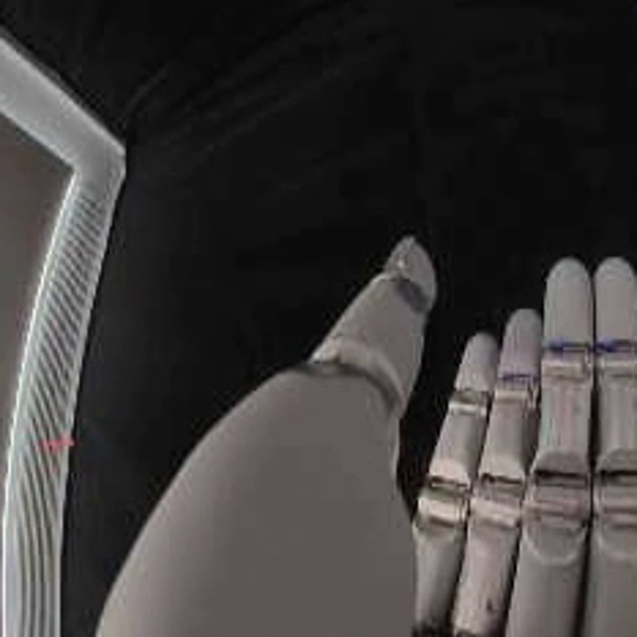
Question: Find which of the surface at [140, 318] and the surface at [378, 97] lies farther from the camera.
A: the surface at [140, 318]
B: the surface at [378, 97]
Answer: A: the surface at [140, 318]

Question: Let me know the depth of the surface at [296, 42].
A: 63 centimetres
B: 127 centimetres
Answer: B: 127 centimetres

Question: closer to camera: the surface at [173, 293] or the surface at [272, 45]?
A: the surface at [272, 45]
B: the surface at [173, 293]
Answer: B: the surface at [173, 293]

